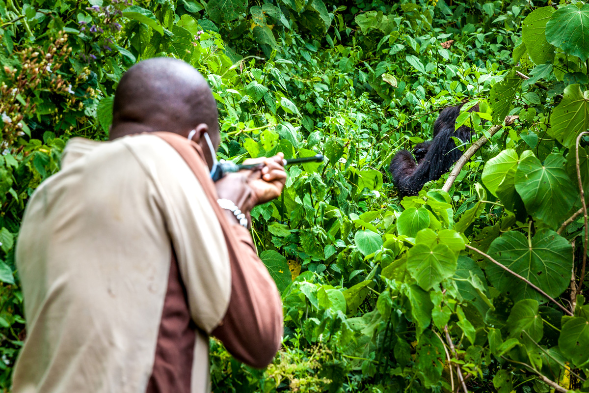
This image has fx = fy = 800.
Looking at the black gun barrel near (287,161) and the thin twig near (520,277), what sits nearer the lens is the black gun barrel.
The range from the camera to the face mask near (215,165) is 1.82 m.
